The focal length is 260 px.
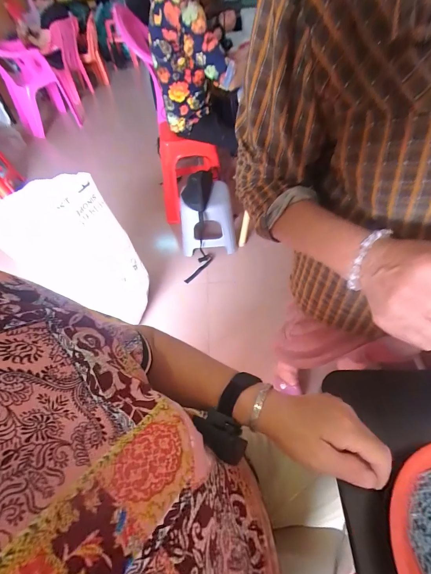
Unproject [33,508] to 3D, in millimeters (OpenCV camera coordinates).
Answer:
(-97, 118, 140)

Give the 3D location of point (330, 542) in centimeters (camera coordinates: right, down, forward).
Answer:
(18.0, 40.0, 41.3)

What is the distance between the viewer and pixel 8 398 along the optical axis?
15.7 cm

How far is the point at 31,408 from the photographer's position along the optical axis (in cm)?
16.4

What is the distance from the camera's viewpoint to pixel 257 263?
4.760 ft

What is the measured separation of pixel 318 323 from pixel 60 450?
456 millimetres

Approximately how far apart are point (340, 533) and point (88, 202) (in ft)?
3.169

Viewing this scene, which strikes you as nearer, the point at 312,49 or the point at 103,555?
the point at 103,555

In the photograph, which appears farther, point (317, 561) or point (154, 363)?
point (317, 561)

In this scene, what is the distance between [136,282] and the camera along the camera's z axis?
1137mm

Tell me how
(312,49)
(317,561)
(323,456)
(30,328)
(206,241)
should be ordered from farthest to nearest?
(206,241), (317,561), (323,456), (312,49), (30,328)

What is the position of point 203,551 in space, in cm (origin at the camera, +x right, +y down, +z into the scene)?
(-0.9, 19.6, 19.5)

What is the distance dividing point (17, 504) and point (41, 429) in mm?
34

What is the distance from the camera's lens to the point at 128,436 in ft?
0.649

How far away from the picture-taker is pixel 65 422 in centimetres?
17.0

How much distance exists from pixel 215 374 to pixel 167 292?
4.015 ft

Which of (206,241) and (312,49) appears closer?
(312,49)

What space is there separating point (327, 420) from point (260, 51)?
0.356 meters

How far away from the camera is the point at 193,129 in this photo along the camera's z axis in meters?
1.310

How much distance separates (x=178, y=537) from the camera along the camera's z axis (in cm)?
18.4

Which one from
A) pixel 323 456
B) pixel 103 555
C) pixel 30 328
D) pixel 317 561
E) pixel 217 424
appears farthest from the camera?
pixel 317 561

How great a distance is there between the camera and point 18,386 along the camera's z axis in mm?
165

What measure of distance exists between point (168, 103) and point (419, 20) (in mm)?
1303
